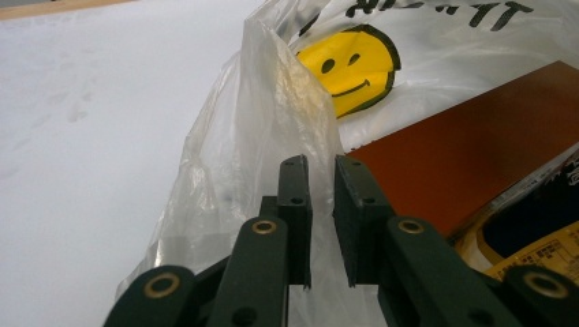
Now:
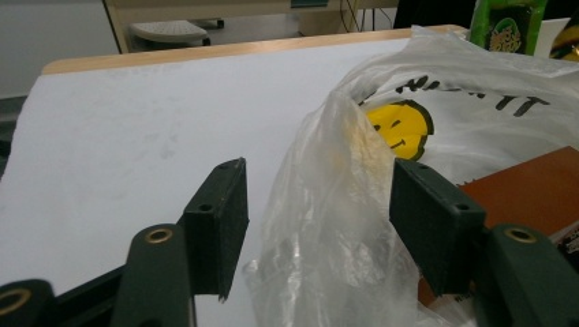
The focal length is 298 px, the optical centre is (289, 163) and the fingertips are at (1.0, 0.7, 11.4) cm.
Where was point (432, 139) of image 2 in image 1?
[400, 75]
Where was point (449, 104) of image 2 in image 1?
[415, 27]
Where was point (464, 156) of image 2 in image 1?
[438, 89]
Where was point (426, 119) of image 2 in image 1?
[390, 49]
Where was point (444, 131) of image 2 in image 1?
[413, 63]
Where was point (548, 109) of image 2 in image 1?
[531, 18]
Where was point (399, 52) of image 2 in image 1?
out of view
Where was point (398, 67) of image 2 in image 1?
out of view
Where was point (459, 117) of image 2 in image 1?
[428, 44]
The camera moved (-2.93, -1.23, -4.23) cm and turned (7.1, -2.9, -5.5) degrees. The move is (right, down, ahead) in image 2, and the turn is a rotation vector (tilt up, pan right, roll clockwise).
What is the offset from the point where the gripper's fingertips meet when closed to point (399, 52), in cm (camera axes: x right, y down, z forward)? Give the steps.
Match in image 1: out of view, so can't triangulate
Estimated depth ≈ 20.4 cm
Right of the camera = (x - centre x) * depth / focal length = (399 - 289) * 20.4 / 298 = 7.5 cm
Down from the camera = (y - centre y) * depth / focal length = (52 - 163) * 20.4 / 298 = -7.6 cm
From the fingertips = (right, down, depth) - fingertips = (7.5, -7.6, 20.4) - (1.0, 0.7, 11.4) = (6.5, -8.3, 9.0) cm
Is that point where the fingertips would close? no
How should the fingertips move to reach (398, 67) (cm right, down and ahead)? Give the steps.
Match in image 1: out of view, so can't triangulate
Estimated depth ≈ 20.5 cm
Right of the camera = (x - centre x) * depth / focal length = (398 - 289) * 20.5 / 298 = 7.5 cm
Down from the camera = (y - centre y) * depth / focal length = (67 - 163) * 20.5 / 298 = -6.6 cm
From the fingertips = (right, down, depth) - fingertips = (7.5, -6.6, 20.5) - (1.0, 0.7, 11.4) = (6.5, -7.3, 9.1) cm
Is that point where the fingertips would close? no
